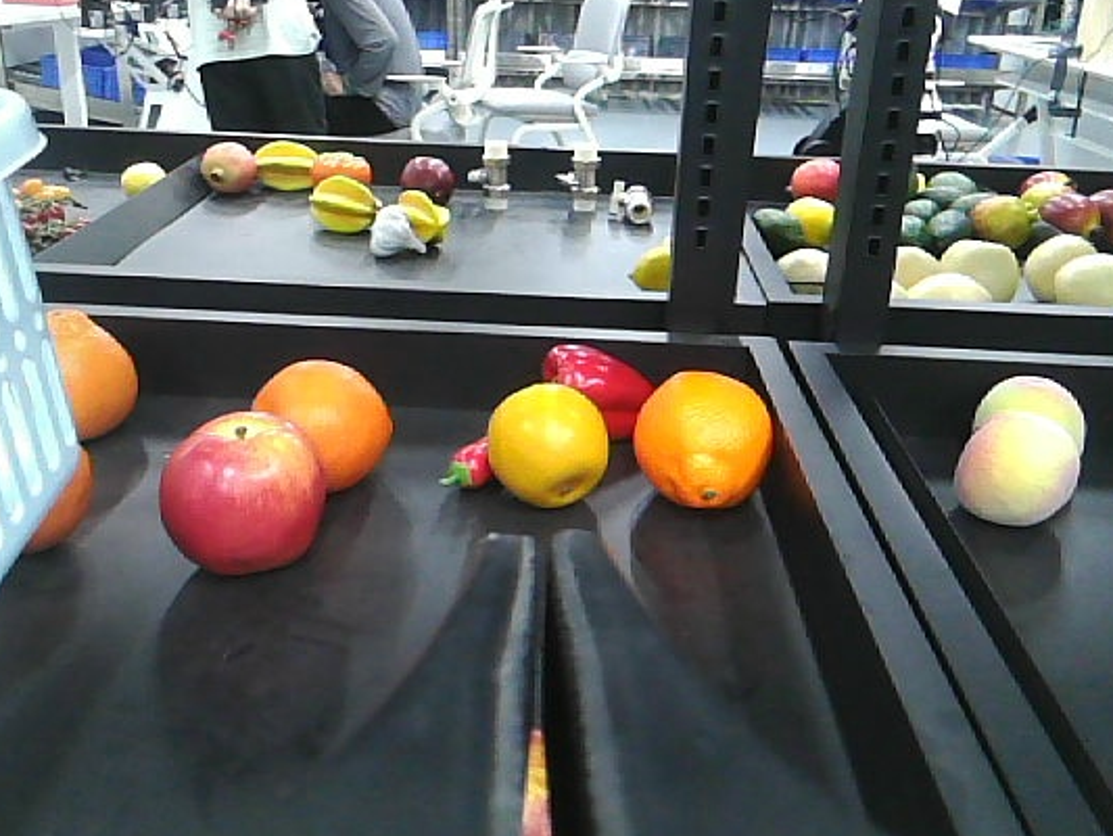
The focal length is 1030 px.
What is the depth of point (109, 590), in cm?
60.5
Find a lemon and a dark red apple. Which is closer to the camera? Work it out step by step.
Lemon: pixel (548, 439), depth ≈ 67.5 cm
Dark red apple: pixel (427, 176), depth ≈ 146.1 cm
Depths: 67.5 < 146.1
Closer to the camera: lemon
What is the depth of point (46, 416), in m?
0.42
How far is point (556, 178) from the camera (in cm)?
159.9
